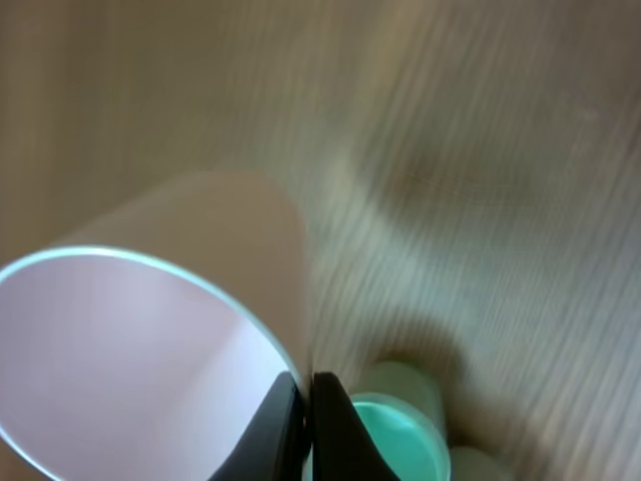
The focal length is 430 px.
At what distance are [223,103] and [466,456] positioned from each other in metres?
0.32

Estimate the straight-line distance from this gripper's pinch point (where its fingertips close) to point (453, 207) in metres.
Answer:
0.23

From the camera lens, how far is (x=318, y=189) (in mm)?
325

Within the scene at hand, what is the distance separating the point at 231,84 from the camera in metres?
0.34

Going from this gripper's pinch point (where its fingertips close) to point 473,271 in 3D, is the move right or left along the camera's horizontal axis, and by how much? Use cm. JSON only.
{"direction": "right", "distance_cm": 10.7}

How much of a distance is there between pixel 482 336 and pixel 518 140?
0.13 m

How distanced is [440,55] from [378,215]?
113mm

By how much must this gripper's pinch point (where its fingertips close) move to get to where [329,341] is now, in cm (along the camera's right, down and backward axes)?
(1.1, 4.4, -24.6)

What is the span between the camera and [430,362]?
12.47 inches

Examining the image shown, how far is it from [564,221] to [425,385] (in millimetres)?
141

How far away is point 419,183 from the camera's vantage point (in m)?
0.30

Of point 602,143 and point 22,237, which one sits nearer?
point 602,143

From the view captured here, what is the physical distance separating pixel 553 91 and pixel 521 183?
0.06 metres

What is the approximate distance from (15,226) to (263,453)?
1.638 ft

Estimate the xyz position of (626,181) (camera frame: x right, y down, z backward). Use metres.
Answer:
(0.180, -0.035, -0.261)

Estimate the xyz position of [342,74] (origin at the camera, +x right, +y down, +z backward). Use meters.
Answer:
(0.015, -0.118, -0.307)

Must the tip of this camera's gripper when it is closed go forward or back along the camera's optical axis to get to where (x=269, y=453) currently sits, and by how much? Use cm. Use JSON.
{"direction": "back", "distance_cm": 3.4}

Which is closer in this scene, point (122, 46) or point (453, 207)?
point (453, 207)

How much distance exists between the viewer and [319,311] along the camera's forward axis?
0.34 m

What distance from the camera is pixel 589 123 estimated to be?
0.862ft

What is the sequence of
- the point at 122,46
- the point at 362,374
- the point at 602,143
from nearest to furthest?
the point at 602,143 → the point at 362,374 → the point at 122,46

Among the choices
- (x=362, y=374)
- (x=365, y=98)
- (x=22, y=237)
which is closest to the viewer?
(x=365, y=98)

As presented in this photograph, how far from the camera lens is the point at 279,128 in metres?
0.33

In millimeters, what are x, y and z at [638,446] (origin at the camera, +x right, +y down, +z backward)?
(200, 130, -280)

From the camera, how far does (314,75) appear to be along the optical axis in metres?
0.31

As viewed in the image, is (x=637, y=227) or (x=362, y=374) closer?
(x=637, y=227)

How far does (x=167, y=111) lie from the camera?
359 mm
